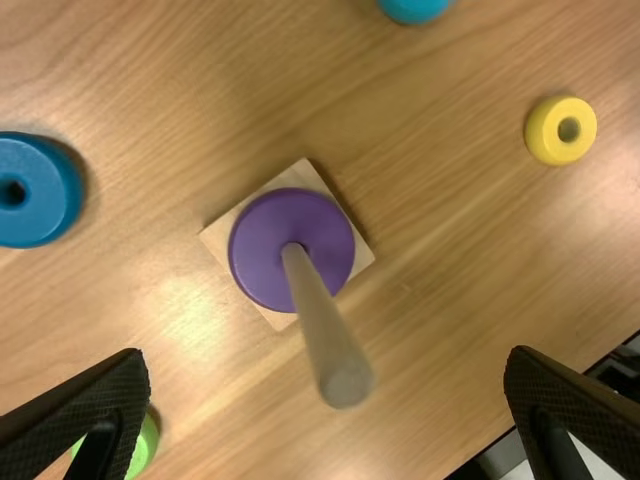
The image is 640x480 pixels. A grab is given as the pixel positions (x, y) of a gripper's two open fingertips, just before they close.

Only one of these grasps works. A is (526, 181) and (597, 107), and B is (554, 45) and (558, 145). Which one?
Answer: A

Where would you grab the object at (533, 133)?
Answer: [[551, 82], [552, 179]]

